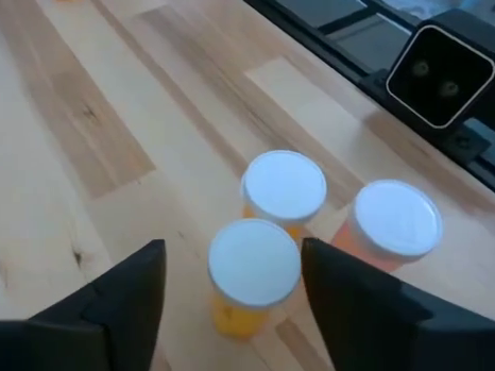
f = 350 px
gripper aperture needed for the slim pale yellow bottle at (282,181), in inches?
1.0 inches.
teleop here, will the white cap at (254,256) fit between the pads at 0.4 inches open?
No.
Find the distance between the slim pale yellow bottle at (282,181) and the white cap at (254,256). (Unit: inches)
1.1 inches.
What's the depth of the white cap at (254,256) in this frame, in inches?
3.8 inches.
